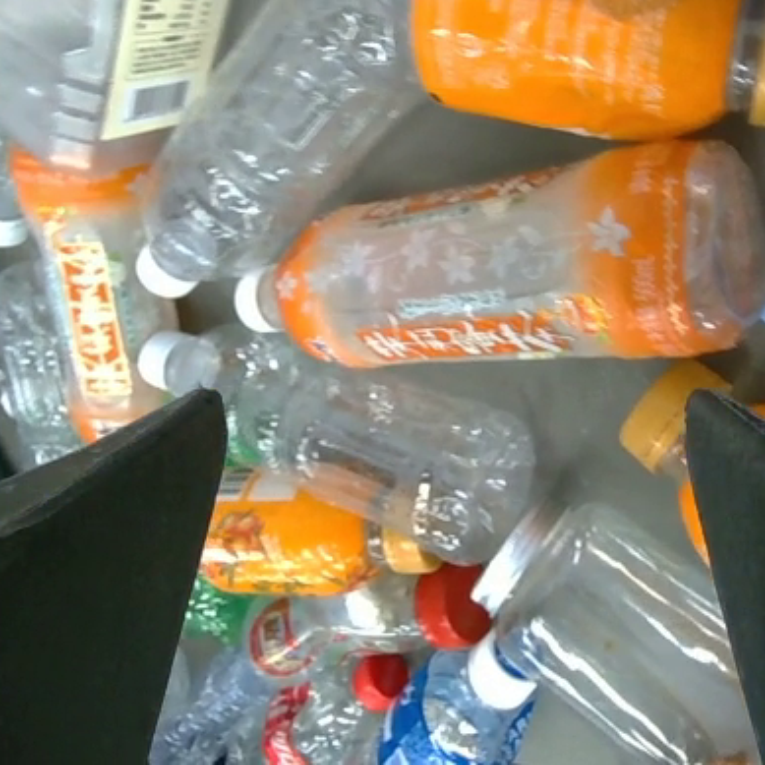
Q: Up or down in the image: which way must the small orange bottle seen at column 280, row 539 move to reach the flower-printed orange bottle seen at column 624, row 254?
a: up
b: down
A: a
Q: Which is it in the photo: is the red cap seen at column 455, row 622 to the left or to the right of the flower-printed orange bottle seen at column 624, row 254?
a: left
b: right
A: a
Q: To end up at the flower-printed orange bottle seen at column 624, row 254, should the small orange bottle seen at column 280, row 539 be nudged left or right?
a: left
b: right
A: b
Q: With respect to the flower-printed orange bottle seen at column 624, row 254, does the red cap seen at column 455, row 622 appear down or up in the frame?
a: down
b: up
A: a
